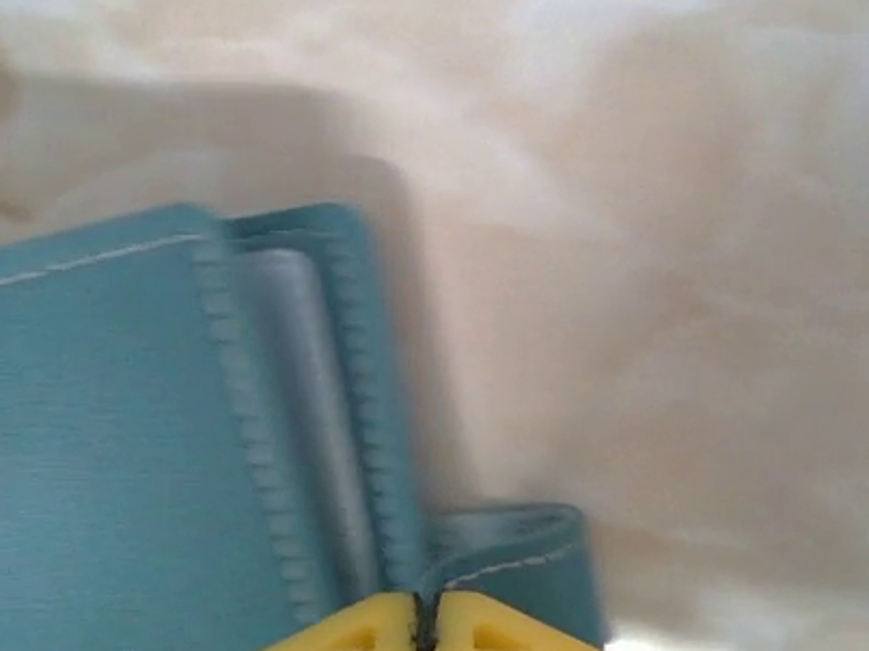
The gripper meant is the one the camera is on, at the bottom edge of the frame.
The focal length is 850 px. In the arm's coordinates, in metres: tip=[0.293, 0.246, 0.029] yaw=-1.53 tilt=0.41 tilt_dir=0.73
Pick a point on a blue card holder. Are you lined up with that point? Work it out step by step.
Blue card holder: pixel (76, 451)
Where the gripper would land: (452, 601)
Error right in the picture ≈ -0.040 m
Error up in the picture ≈ 0.020 m
Picture right, in the arm's axes = (cos(yaw), sin(yaw)) = (cos(-1.53), sin(-1.53)) = (0.041, -0.999)
Picture up, in the arm's axes = (-sin(yaw), cos(yaw)) = (0.999, 0.041)
Move = error right × picture right + error up × picture up = -0.040 × (0.041, -0.999) + 0.020 × (0.999, 0.041) = (0.018, 0.041) m
Target = tip + move = (0.293, 0.246) + (0.018, 0.041) = (0.311, 0.287) m
Distance to move = √(0.018² + 0.041²) = 0.045 m
Lined up (within 0.02 m)? 0.045 ≥ 0.02, so no
